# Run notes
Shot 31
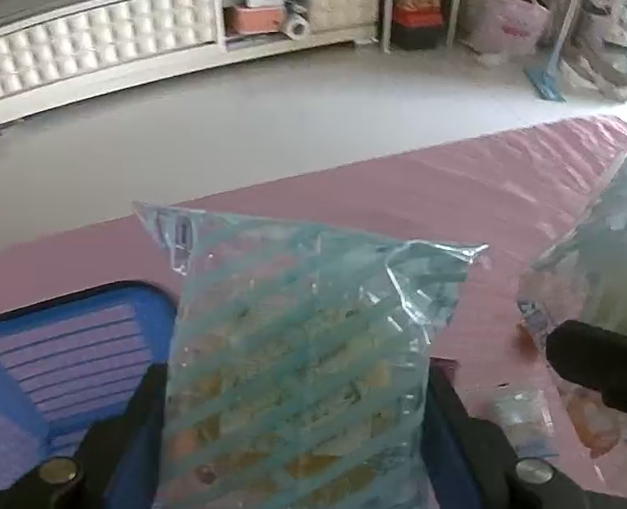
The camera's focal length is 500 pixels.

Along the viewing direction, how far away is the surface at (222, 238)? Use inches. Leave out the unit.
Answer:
3.6
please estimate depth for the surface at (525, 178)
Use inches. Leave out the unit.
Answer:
23.5
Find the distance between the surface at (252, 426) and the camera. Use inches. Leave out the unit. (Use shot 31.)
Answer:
3.2
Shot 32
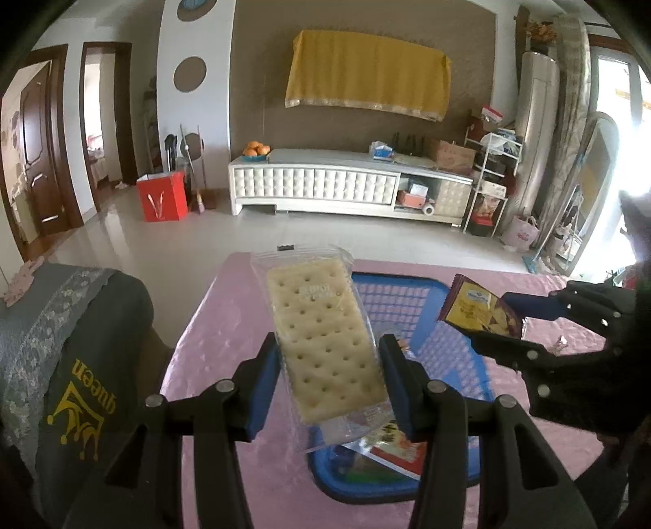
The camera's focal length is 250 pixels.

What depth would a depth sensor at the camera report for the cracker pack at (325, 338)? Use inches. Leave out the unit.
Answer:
4.0
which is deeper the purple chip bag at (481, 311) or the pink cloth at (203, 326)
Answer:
pink cloth
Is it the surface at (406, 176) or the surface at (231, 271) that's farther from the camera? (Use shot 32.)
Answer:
surface at (406, 176)
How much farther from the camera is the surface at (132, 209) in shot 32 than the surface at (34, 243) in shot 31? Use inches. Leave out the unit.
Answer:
47.4
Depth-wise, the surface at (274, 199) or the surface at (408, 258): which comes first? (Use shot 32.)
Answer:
surface at (408, 258)
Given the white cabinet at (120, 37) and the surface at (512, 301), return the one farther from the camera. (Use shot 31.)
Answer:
white cabinet at (120, 37)
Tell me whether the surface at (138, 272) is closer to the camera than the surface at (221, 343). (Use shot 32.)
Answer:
no
